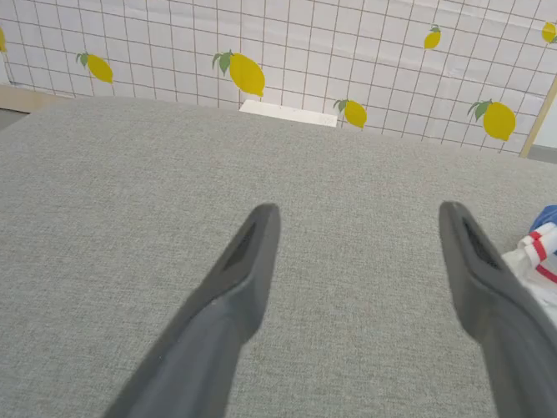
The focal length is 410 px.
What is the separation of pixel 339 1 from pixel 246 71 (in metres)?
0.24

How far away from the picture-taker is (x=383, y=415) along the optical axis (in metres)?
0.19

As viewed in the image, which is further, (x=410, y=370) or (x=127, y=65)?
(x=127, y=65)

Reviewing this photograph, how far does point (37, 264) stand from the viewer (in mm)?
259

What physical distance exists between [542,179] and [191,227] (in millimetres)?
323

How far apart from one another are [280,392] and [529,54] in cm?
80.7

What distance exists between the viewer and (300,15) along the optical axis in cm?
76.8

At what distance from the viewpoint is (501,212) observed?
0.31 metres

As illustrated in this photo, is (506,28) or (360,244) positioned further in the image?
(506,28)

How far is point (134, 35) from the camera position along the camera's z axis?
861 millimetres

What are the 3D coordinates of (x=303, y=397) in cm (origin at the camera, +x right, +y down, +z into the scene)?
(1.2, 8.8, 19.7)

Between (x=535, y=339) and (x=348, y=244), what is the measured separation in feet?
0.69

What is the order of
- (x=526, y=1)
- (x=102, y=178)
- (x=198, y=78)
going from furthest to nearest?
(x=198, y=78), (x=526, y=1), (x=102, y=178)

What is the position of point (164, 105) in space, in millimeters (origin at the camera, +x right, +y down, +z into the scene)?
(-117, -108, 444)

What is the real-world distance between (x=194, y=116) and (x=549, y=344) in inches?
15.44

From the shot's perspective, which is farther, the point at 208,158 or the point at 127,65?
the point at 127,65

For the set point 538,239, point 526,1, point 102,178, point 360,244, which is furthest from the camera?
point 526,1

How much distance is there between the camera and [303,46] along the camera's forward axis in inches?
31.65

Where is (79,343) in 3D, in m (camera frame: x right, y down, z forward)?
(-0.097, 0.066, 0.220)

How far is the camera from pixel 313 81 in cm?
84.4

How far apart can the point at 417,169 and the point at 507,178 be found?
0.294ft

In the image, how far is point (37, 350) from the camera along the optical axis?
21.8 centimetres

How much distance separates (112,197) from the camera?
308mm
